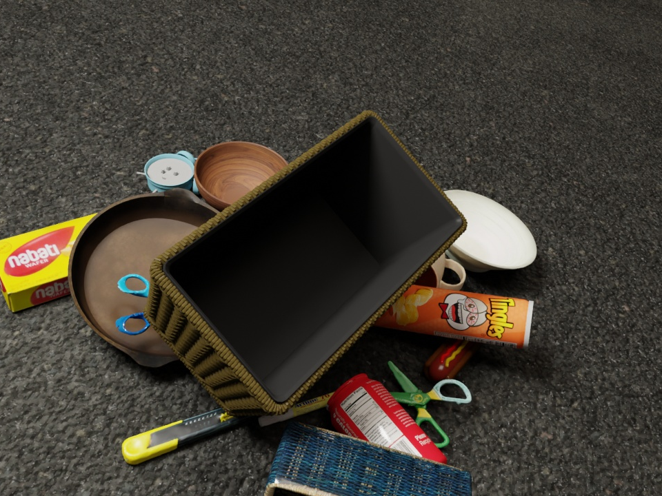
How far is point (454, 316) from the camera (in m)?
0.797
